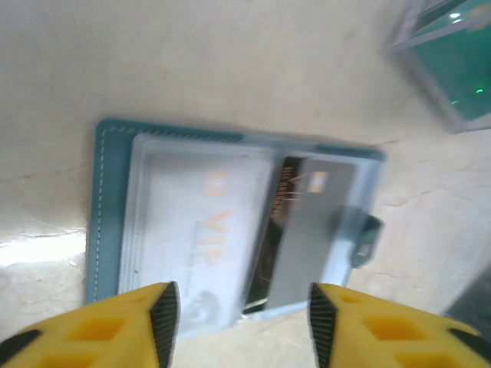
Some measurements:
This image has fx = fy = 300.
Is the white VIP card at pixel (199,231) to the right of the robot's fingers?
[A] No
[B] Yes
[A]
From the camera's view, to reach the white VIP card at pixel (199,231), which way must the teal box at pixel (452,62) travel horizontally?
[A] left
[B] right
[A]
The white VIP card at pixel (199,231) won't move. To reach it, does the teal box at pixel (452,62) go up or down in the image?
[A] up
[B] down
[B]
